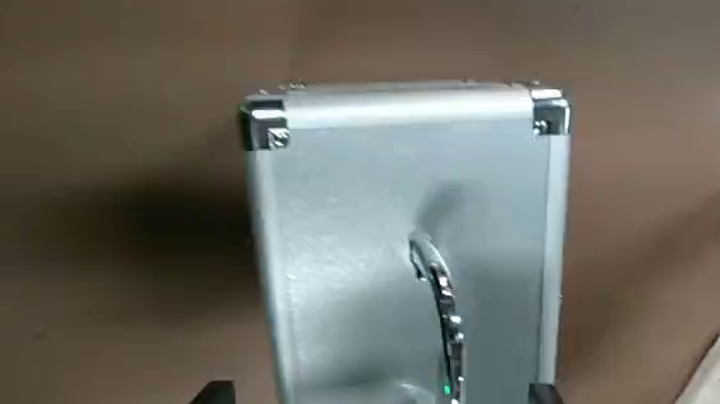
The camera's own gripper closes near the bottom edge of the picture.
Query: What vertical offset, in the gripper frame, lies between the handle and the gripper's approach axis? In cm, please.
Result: up 2.4 cm
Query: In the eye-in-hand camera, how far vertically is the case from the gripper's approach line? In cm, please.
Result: up 5.3 cm
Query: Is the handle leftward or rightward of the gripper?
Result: right
